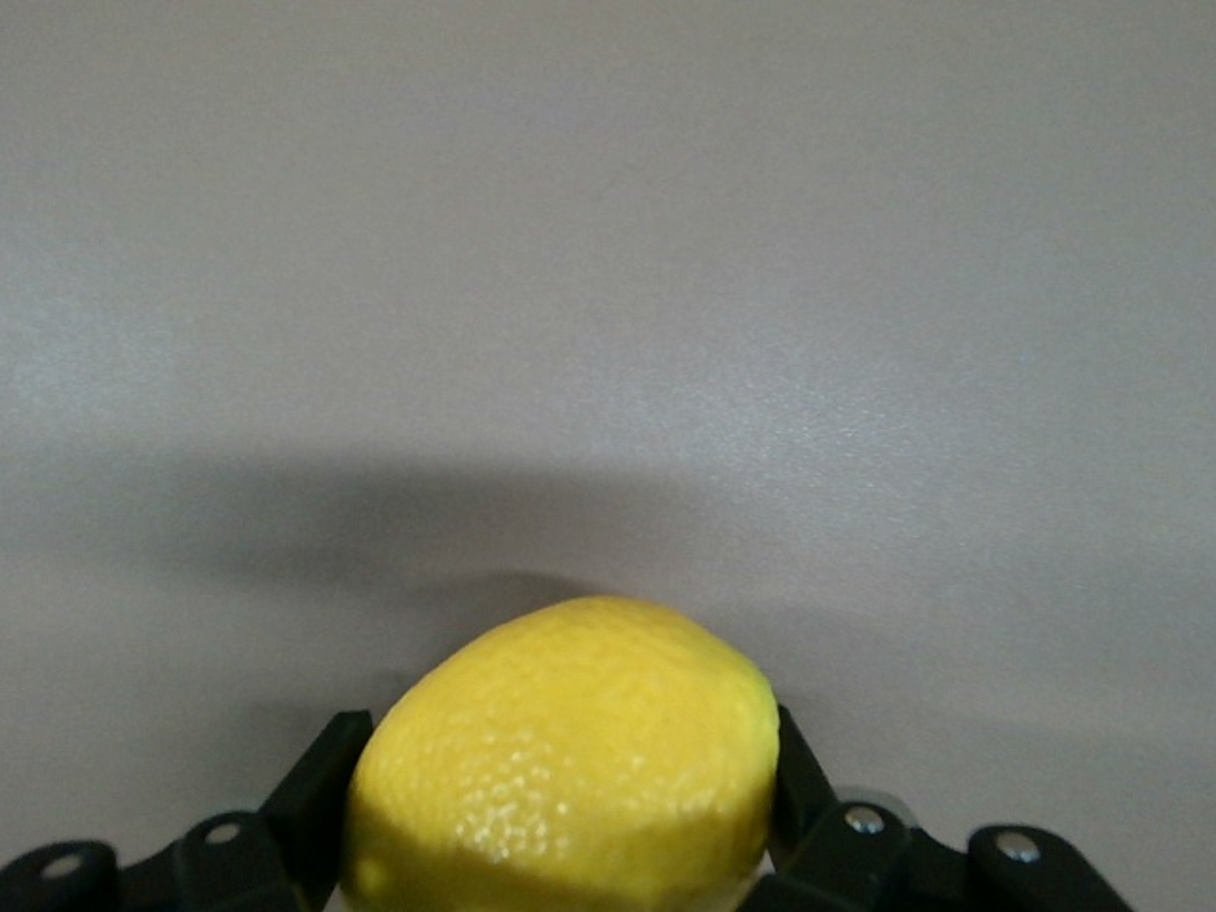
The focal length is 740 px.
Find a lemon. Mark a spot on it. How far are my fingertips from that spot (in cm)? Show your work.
Where the fingertips would meet: pixel (564, 726), depth ≈ 16.4 cm
Lemon: pixel (584, 760), depth ≈ 11.6 cm
Ahead = object depth - fingertip depth = 11.6 - 16.4 = -4.8 cm
Right of the fingertips ≈ 0.6 cm
Down from the fingertips ≈ -1.2 cm
Distance = √(ahead² + right² + down²) = √((-4.8)² + 0.6² + (-1.2)²) = 5.0 cm
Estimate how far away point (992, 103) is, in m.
0.182
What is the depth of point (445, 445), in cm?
18.2
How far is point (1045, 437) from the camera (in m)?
0.180
